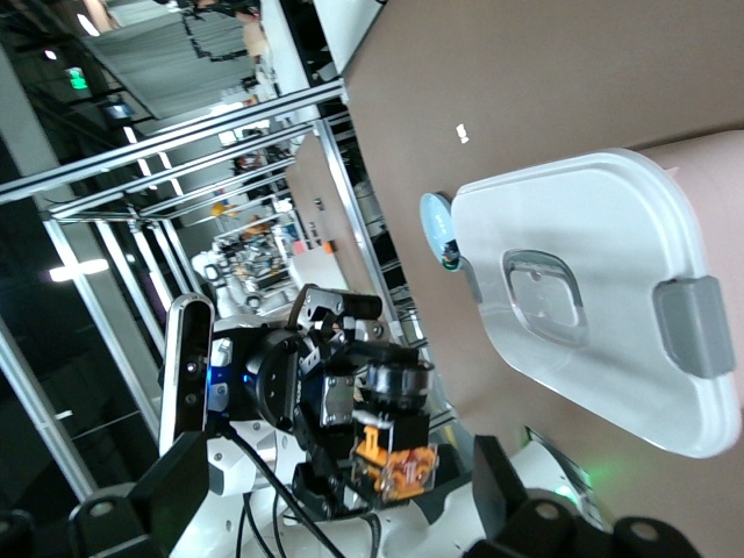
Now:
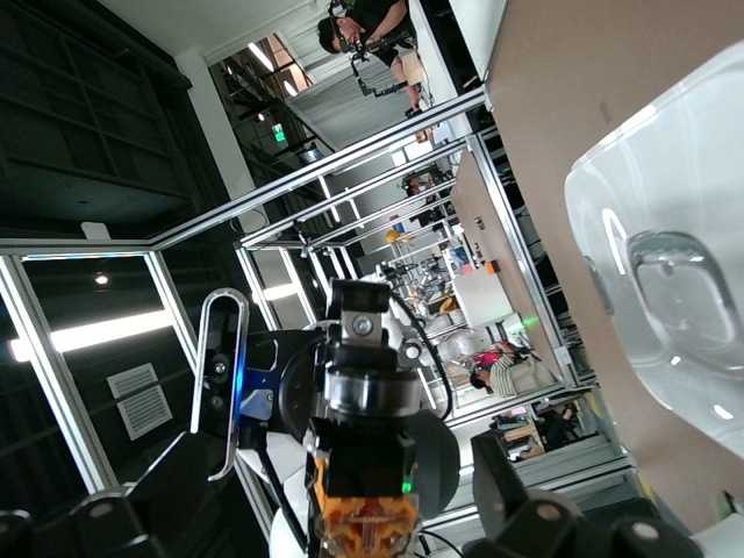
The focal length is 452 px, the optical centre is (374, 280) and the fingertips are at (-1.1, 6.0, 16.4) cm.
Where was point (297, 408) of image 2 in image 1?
[272, 396]
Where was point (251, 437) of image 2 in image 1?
[216, 428]
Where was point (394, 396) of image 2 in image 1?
[419, 381]
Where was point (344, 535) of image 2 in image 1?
[396, 477]
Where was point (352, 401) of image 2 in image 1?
[396, 386]
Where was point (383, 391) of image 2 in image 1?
[411, 377]
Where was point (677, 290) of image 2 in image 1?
[540, 290]
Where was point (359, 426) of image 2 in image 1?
[403, 403]
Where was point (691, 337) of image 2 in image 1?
[545, 322]
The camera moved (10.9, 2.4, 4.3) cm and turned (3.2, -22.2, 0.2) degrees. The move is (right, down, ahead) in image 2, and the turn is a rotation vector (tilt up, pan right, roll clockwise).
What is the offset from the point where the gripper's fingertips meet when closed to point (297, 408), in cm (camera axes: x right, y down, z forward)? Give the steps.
Same point in image 1: (272, 396)
Lens distortion: small
With the camera's turn undone = (272, 396) rotated by (-3.2, 22.2, -0.2) degrees = (450, 422)
Shift in x = 450 - 297 = 153 px
Pixels from centre = 450 - 374 = 76 px
Depth = (focal length × move right - pixels from centre × move ahead) / shift = (452 × 10.9 - 76 × 4.3) / 153 = (4926.8 - 326.8) / 153 = 4600 / 153 = 30.1 cm
Right of the camera = (x - centre x) × depth / focal length = (297 - 374) × 30.1 / 452 = -5.1 cm
Down from the camera = (y - centre y) × depth / focal length = (408 - 280) × 30.1 / 452 = 8.5 cm
Offset = (right, down, depth) - fingertips = (-5.1, 8.5, 30.1) - (-1.1, 6.0, 16.4) = (-4.0, 2.5, 13.7) cm
Between the fingers? no
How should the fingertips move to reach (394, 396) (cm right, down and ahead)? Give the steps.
Same point in image 1: (419, 381)
Lens distortion: small
With the camera's turn undone = (419, 381) rotated by (-3.2, 22.2, -0.2) degrees = (616, 422)
Shift in x = 616 - 394 = 222 px
Pixels from centre = 616 - 374 = 242 px
Depth = (focal length × move right - pixels from centre × move ahead) / shift = (452 × 10.9 - 242 × 4.3) / 222 = (4926.8 - 1040.6) / 222 = 3886.2 / 222 = 17.5 cm
Right of the camera = (x - centre x) × depth / focal length = (394 - 374) × 17.5 / 452 = 0.8 cm
Down from the camera = (y - centre y) × depth / focal length = (396 - 280) × 17.5 / 452 = 4.5 cm
Offset = (right, down, depth) - fingertips = (0.8, 4.5, 17.5) - (-1.1, 6.0, 16.4) = (1.9, -1.5, 1.1) cm
Between the fingers? maybe
